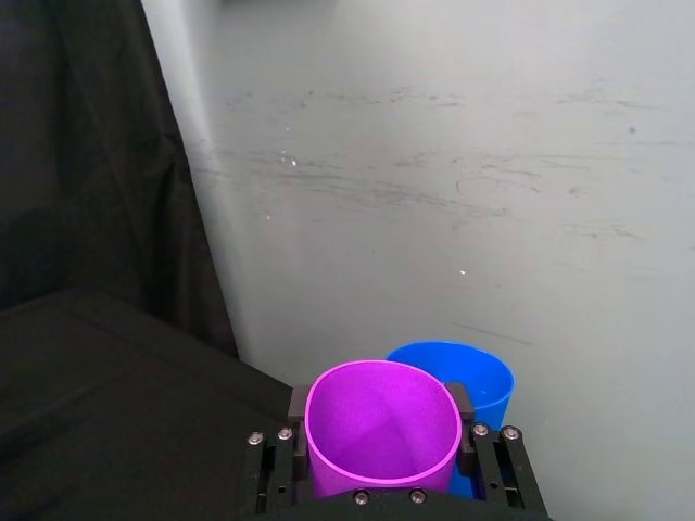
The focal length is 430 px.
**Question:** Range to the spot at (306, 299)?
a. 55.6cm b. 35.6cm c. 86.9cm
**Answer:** c

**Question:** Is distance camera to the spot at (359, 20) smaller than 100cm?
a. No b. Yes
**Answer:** b

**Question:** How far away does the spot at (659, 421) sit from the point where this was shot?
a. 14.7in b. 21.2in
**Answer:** b

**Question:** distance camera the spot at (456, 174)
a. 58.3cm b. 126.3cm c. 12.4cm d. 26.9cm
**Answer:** a

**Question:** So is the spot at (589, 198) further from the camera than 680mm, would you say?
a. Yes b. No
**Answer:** b

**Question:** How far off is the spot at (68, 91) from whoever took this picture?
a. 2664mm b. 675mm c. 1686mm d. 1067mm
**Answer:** b

